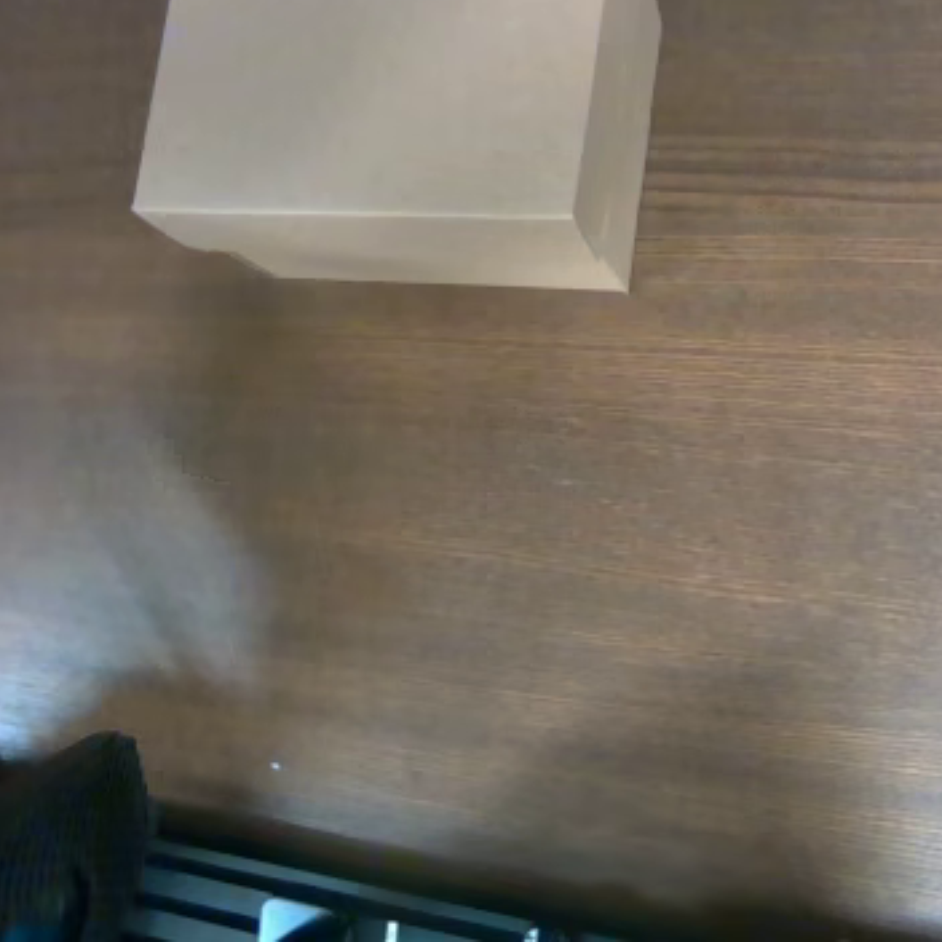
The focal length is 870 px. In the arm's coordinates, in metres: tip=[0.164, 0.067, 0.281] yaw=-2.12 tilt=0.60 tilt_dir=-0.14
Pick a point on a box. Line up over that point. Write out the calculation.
Box: at (397, 137)
Spot straight below the gripper: (746, 616)
Error right in the image ≈ -0.120 m
Error up in the image ≈ 0.185 m
Image right, in the arm's axes = (cos(yaw), sin(yaw)) = (cos(-2.12), sin(-2.12)) = (-0.522, -0.853)
Image up, in the arm's axes = (-sin(yaw), cos(yaw)) = (0.853, -0.522)
Move = error right · image right + error up · image up = -0.120 · (-0.522, -0.853) + 0.185 · (0.853, -0.522) = (0.220, 0.006) m
Target = tip + move = (0.164, 0.067) + (0.220, 0.006) = (0.384, 0.073) m
Length of the move = √(0.220² + 0.006²) = 0.220 m
Lined up already (within 0.02 m)? 0.220 ≥ 0.02, so no
